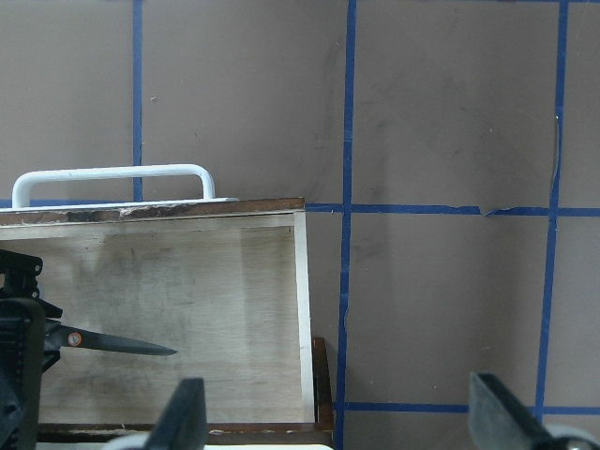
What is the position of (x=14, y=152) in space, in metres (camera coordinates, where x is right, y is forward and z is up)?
(-0.336, 0.508, 0.087)

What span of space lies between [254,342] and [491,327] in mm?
291

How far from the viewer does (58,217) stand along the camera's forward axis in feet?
1.078

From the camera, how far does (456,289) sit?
508mm

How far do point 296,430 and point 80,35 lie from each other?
47.8 cm

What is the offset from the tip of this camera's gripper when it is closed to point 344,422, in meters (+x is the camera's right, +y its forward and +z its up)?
(0.040, 0.364, -0.178)

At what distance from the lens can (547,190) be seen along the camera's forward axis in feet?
1.627

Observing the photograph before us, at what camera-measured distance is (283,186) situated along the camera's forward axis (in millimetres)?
503

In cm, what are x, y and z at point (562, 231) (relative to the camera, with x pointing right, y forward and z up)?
(30.1, 49.9, -0.5)

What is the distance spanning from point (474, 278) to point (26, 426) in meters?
0.449

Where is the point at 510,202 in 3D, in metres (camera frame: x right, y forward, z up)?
(0.240, 0.498, 0.028)

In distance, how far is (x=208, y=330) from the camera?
39.3cm

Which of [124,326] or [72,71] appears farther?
[72,71]

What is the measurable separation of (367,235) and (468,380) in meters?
0.211

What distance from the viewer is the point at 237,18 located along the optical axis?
48.8 centimetres

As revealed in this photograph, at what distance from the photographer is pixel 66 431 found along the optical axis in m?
0.312

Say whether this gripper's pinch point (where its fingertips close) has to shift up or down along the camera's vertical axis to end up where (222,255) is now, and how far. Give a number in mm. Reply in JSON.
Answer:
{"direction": "up", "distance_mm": 32}

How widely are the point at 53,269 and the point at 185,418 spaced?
1.101 ft

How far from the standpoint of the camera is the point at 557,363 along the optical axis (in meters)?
0.512

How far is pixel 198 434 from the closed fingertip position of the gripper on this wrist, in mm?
51

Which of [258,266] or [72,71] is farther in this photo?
[72,71]

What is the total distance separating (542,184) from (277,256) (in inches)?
12.68

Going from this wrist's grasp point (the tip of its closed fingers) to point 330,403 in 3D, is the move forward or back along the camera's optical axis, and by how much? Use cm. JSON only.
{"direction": "forward", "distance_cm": 19.2}

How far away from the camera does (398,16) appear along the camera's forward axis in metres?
0.484
